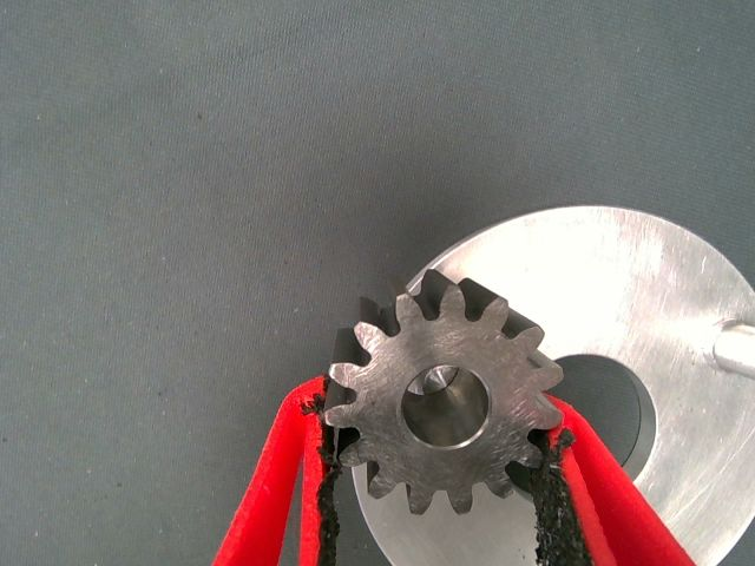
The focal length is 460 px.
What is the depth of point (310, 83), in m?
0.122
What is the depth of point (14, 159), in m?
0.118
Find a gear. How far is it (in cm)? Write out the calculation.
Pixel: (415, 366)
Endpoints: (399, 482), (489, 291)
Size in pixels = √((489 - 399)² + (482 - 291)²) = 211 px
Physical size ≈ 3.7 cm
Depth = focal length · physical size / size in pixels = 460 · 3.7 / 211 = 8.1 cm
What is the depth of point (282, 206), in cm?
12.6
